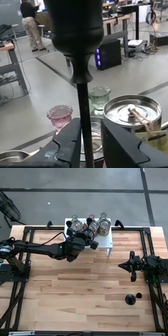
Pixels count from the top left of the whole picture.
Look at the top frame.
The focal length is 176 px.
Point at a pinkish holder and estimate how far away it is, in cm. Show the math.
Position in the image: (60, 117)
Edges: (51, 122), (73, 110)
Apparent span = √((73 − 51)² + (122 − 110)²) = 25 px
Physical span ≈ 3.7 cm
Distance from the camera = focal length × physical span / apparent span = 176 × 3.7 / 25 = 26.0 cm
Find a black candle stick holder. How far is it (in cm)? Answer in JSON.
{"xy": [77, 38], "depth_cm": 8.2}
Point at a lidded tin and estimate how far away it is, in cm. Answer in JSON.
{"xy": [134, 114], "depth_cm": 23.5}
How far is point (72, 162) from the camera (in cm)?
6.2
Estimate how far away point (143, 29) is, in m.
4.89
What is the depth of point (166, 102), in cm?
229.8
